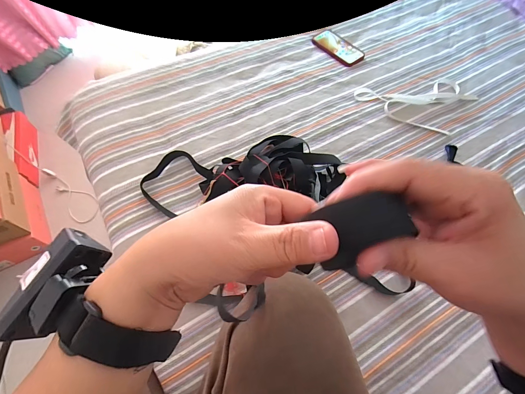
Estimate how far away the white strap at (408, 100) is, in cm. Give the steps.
Opposite edges: (353, 92), (477, 99)
Physical size across the view ≈ 34.3 cm
Apparent size = √((477 − 353)² + (99 − 92)²) = 124 px
Focal length ≈ 280 px
Depth = focal length × physical size ÷ apparent size = 280 × 34.3 ÷ 124 = 77.5 cm
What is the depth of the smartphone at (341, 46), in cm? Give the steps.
Opposite edges: (317, 34), (359, 62)
Physical size across the view ≈ 15.5 cm
Apparent size = √((359 − 317)² + (62 − 34)²) = 50 px
Depth = focal length × physical size ÷ apparent size = 280 × 15.5 ÷ 50 = 86.8 cm
